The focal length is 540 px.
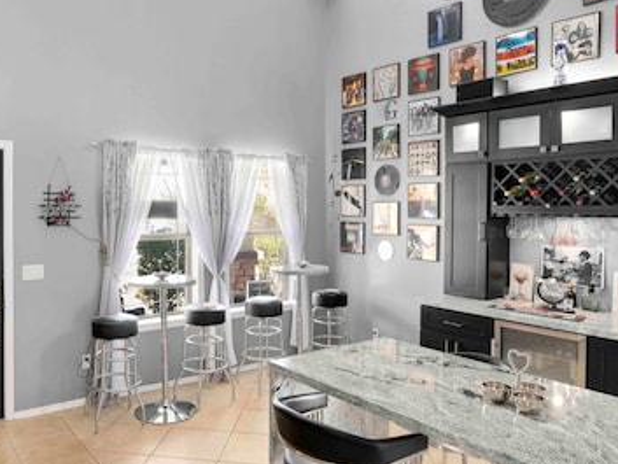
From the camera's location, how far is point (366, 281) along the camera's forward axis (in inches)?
239

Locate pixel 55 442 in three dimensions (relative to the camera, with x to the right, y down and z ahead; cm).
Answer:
(-189, 156, 387)

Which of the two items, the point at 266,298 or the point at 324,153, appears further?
the point at 324,153

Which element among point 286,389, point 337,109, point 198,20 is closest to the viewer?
point 286,389

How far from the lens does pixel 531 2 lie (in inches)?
184

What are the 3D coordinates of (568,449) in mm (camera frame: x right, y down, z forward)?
(785, 667, 1826)

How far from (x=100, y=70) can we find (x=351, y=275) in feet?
11.3

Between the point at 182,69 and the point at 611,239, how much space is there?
394cm

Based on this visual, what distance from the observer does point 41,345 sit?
4.35 m

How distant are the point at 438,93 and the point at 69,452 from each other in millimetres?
4405

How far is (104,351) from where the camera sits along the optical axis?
4.56 m

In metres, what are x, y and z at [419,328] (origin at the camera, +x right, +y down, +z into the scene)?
(1.02, 0.91, 5.39)

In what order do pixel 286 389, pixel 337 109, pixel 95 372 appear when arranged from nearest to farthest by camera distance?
pixel 286 389
pixel 95 372
pixel 337 109

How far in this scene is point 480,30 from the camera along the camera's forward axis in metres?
5.01

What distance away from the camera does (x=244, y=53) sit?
223 inches

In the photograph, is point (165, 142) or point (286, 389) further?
point (165, 142)

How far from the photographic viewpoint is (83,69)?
4.51m

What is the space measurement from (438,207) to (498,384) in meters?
3.23

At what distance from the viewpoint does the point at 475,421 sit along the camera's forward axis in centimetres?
202

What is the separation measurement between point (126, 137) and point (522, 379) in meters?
3.81

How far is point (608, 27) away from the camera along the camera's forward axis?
4.30m

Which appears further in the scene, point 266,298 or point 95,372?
point 266,298

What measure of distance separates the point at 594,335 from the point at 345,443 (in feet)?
8.57
